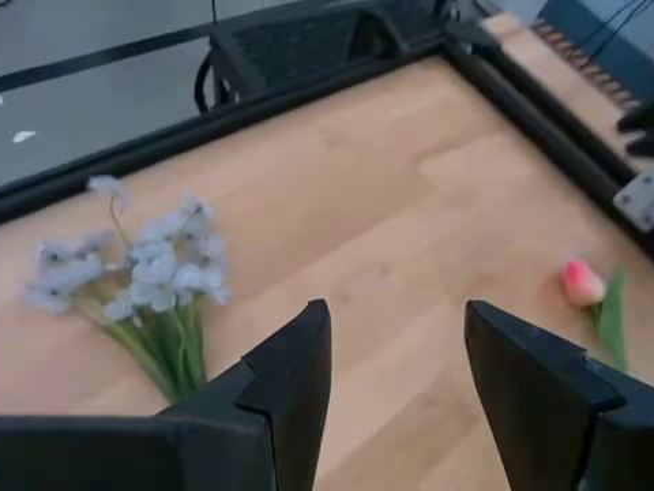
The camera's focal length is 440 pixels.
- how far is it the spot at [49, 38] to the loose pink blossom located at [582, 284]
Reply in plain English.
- They're about 1874 millimeters apart.
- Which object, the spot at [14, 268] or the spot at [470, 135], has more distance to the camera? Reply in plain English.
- It would be the spot at [470, 135].
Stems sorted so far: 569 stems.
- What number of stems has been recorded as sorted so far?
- The record states that 569 stems have been sorted so far.
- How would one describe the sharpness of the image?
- The image is rather soft and slightly blurred.
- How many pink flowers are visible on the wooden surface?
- One
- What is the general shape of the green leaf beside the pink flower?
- Long and narrow
